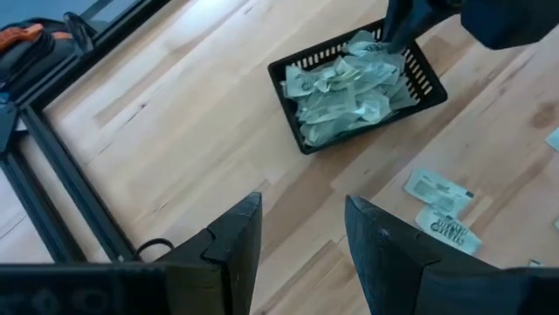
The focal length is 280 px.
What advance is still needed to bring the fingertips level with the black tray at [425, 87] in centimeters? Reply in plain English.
Depth-wise, along the approach, the black tray lies in front of the fingers by 20.9 centimetres.
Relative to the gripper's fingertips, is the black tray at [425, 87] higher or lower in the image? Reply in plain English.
The black tray at [425, 87] is higher in the image.
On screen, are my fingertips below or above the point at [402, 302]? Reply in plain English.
The fingertips appear above the point at [402, 302] in the 2D image.
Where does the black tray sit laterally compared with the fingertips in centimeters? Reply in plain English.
To be in line with the black tray, the fingertips should slide 14.1 centimetres right.
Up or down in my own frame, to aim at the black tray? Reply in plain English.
In the wrist camera image, pointing straight at the black tray requires the gripper to move up.
